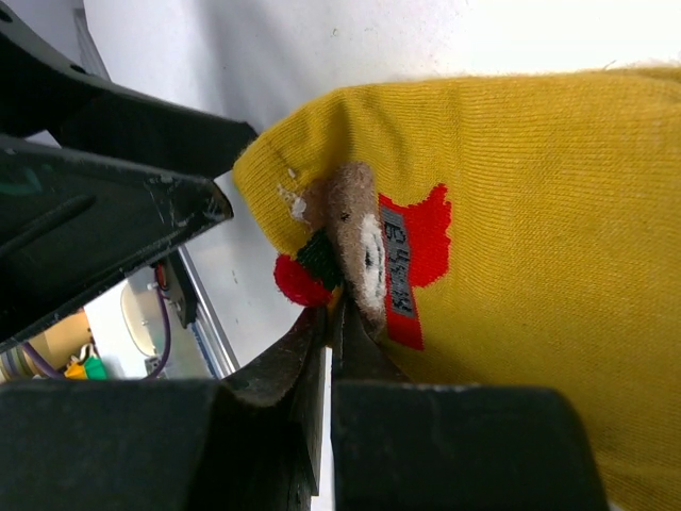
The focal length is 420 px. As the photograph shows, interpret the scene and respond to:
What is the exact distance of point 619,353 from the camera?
0.073 m

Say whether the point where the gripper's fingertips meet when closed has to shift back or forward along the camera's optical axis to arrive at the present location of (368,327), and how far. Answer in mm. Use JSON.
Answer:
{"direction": "back", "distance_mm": 21}

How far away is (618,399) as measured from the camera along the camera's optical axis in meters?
0.075

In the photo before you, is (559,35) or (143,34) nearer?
(559,35)

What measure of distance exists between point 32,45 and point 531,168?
0.193m

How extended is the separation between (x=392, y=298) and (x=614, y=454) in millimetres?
60

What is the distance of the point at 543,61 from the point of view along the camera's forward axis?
75 mm

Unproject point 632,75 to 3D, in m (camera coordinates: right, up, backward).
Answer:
(0.044, 0.028, -0.065)

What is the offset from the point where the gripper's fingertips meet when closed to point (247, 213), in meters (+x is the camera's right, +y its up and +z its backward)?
(-0.048, 0.039, -0.068)

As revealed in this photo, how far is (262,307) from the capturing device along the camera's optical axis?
0.241 meters

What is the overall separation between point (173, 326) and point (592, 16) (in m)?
0.462

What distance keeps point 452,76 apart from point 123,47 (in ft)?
1.177

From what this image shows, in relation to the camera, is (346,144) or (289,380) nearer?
(289,380)

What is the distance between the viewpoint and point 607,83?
64 mm

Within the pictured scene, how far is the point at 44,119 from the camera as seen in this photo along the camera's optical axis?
0.557 ft

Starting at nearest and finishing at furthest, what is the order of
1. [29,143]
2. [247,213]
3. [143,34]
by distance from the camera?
1. [29,143]
2. [247,213]
3. [143,34]

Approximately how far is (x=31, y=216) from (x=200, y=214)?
47mm

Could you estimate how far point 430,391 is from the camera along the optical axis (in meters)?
0.033

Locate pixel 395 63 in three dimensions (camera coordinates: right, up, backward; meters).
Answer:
(0.012, 0.048, -0.105)

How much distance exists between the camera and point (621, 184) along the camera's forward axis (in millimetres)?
66

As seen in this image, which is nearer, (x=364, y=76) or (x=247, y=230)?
(x=364, y=76)

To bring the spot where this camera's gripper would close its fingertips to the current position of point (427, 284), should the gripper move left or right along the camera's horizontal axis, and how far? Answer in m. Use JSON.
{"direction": "right", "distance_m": 0.025}

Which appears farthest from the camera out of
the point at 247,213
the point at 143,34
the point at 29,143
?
the point at 143,34

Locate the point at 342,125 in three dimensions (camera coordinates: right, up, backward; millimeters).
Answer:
(-2, 34, -112)

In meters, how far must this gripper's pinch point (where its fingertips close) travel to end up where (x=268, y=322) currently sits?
0.101

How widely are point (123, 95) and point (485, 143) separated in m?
0.151

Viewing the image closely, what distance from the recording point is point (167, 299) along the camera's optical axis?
1.418 ft
